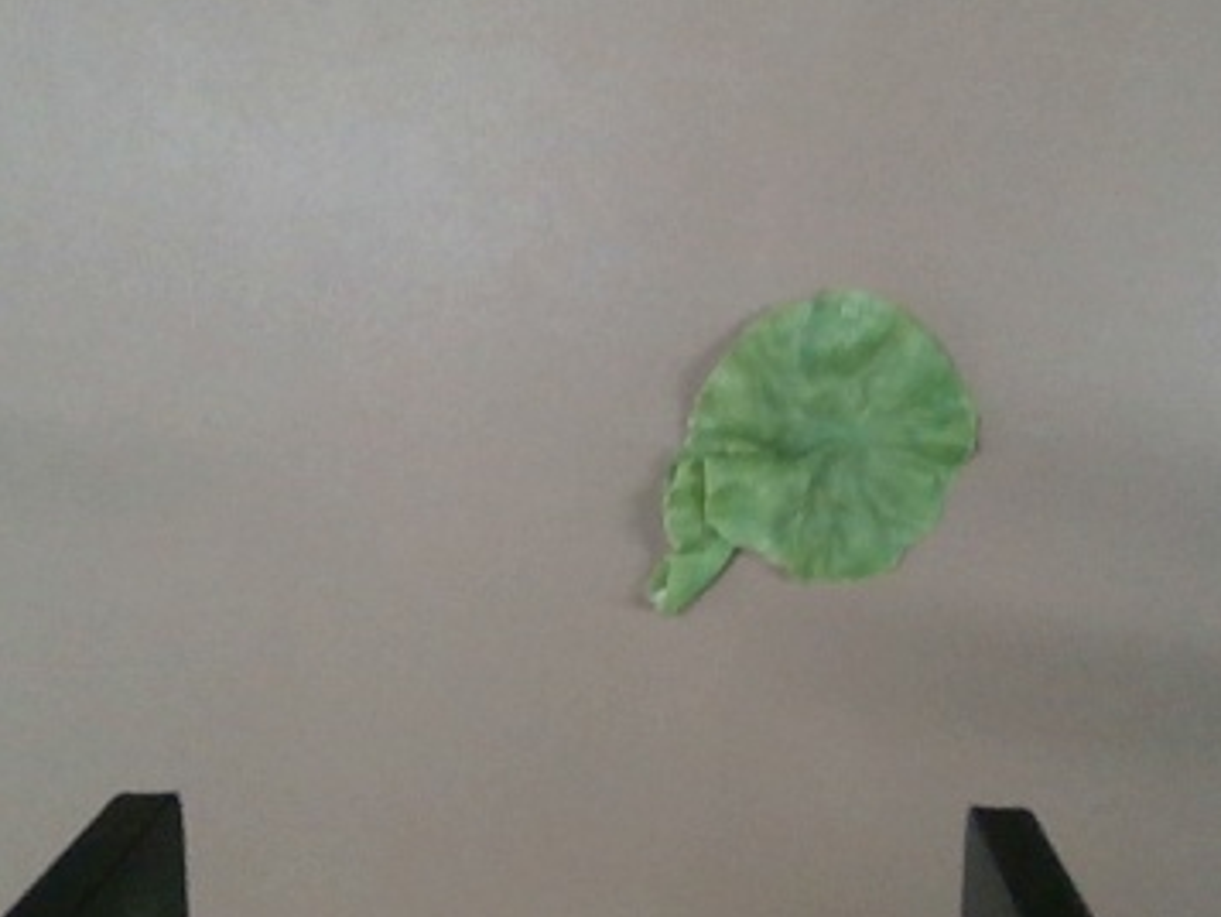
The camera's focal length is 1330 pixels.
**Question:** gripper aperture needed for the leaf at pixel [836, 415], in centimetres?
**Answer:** Close to 12.0 cm.

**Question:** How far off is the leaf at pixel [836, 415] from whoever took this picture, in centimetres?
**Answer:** Looks like 53.0 cm.

